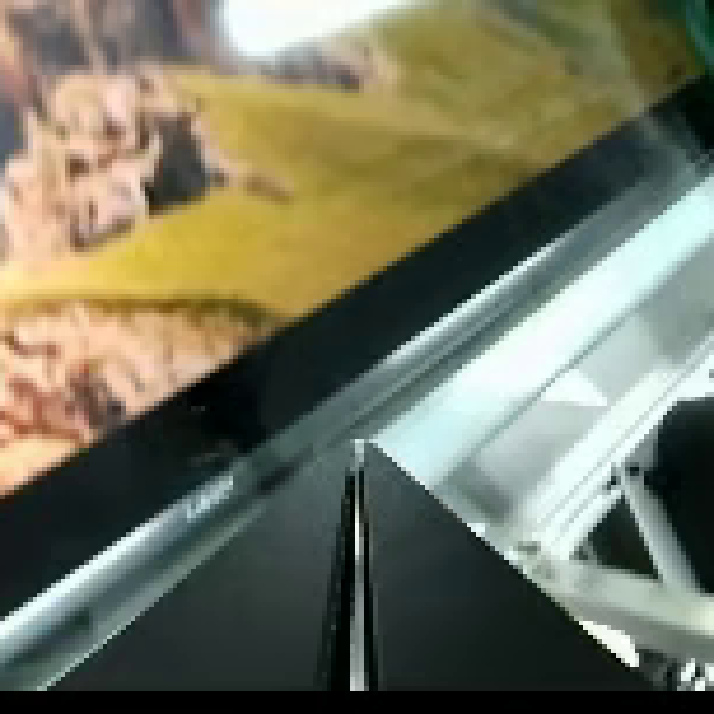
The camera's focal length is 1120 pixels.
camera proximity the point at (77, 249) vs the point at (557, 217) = point at (77, 249)
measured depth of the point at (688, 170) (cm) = 83.1
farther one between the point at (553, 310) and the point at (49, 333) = point at (553, 310)
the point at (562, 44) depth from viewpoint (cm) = 74.4
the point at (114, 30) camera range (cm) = 49.3
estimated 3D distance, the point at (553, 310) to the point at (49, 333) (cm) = 32.8
